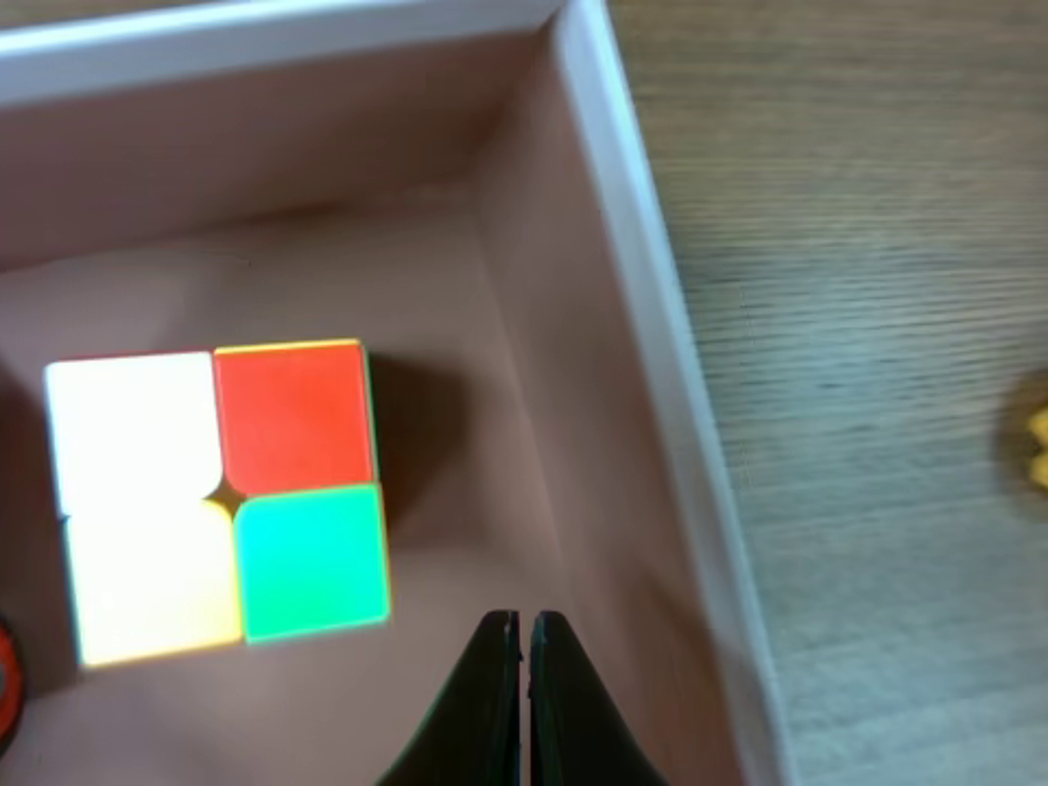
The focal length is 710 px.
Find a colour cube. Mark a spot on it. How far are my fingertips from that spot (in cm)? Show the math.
Where the fingertips would meet: at (524, 646), depth ≈ 9.5 cm
Colour cube: at (188, 429), depth ≈ 10.7 cm
Forward = object depth − fingertip depth = 10.7 − 9.5 = 1.2 cm
Right of the fingertips ≈ -5.1 cm
Down from the fingertips ≈ -2.9 cm
Distance = √(forward² + right² + down²) = √(1.2² + (-5.1)² + (-2.9)²) = 6.0 cm
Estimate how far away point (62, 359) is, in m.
0.153
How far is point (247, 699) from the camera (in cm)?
16.5
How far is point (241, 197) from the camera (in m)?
0.147
